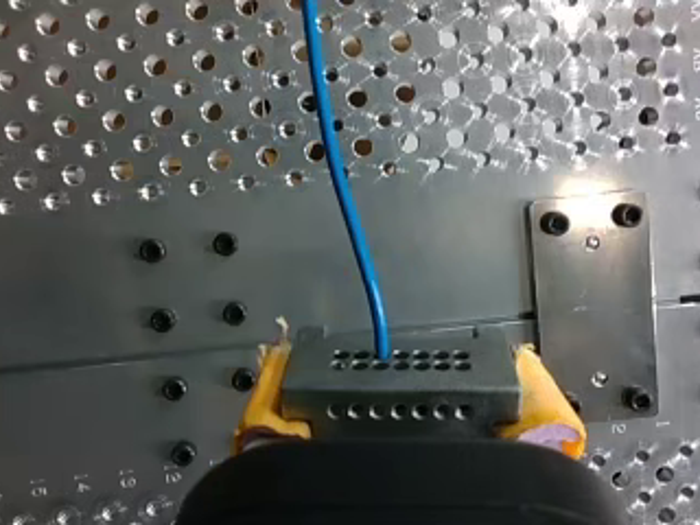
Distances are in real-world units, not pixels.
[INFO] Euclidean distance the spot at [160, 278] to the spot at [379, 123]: 11.4 centimeters
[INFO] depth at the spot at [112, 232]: 28.4 centimeters
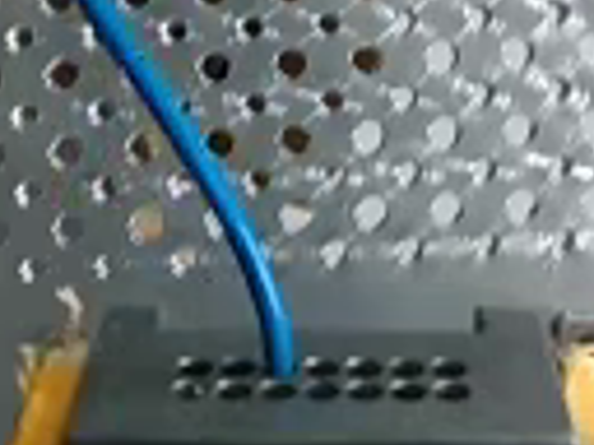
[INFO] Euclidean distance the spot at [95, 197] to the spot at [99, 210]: 0.4 centimeters
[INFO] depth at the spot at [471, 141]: 36.7 centimeters
